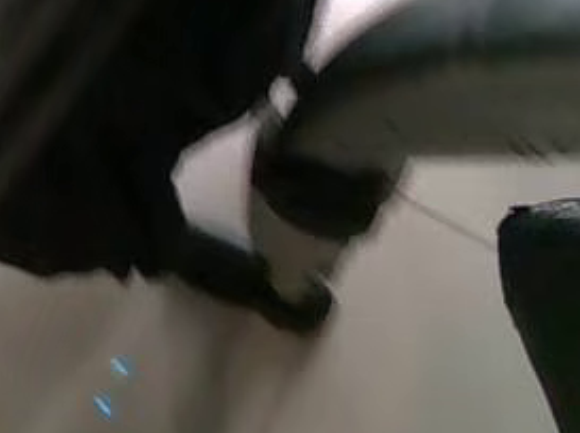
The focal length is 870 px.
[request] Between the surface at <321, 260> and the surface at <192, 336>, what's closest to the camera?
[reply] The surface at <321, 260> is closer to the camera.
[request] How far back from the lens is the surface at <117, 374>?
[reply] The camera is 0.837 meters from the surface at <117, 374>.
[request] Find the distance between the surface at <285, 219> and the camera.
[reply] Somewhere near 0.577 meters.
